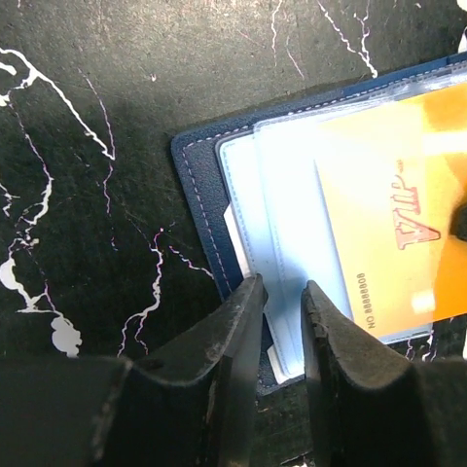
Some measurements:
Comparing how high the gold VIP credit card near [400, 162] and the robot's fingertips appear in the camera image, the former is higher.
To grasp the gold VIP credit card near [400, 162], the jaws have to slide right.
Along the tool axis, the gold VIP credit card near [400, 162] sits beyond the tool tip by 0.026 meters.
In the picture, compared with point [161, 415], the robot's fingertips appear higher.
